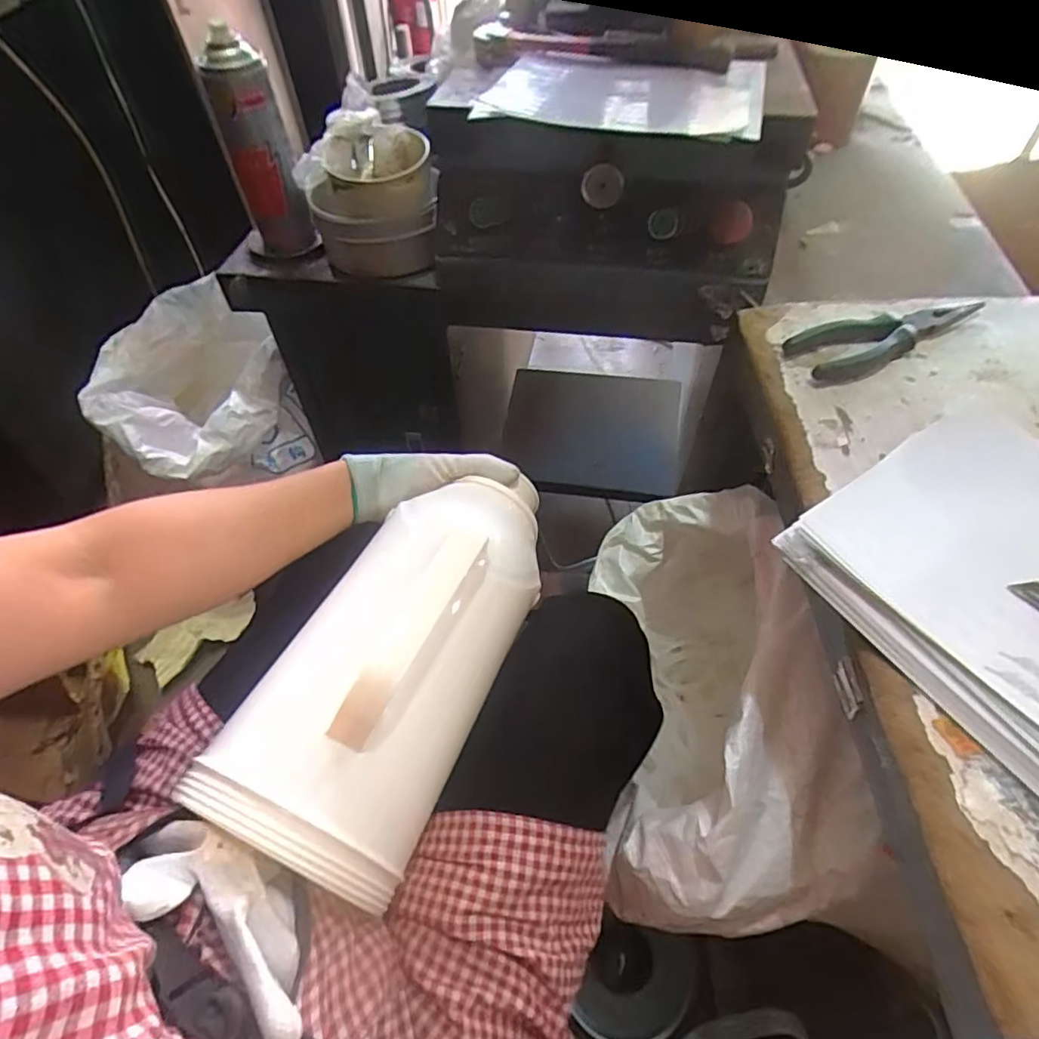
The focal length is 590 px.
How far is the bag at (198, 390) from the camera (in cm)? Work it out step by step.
Edge pixels: (175, 287), (239, 485)
Actual size parallel to the image plane ≈ 32.1 cm
Size in the image = sqrt((239 - 175)^2 + (485 - 287)^2) = 208 px
Depth = focal length * actual size / size in the image = 590 * 32.1 / 208 = 91.1 cm
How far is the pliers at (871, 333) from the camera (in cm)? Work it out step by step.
Edge pixels: (781, 346), (985, 305)
Actual size parallel to the image plane ≈ 17.6 cm
Size in the image = sqrt((985 - 781)^2 + (346 - 305)^2) = 208 px
Depth = focal length * actual size / size in the image = 590 * 17.6 / 208 = 49.9 cm
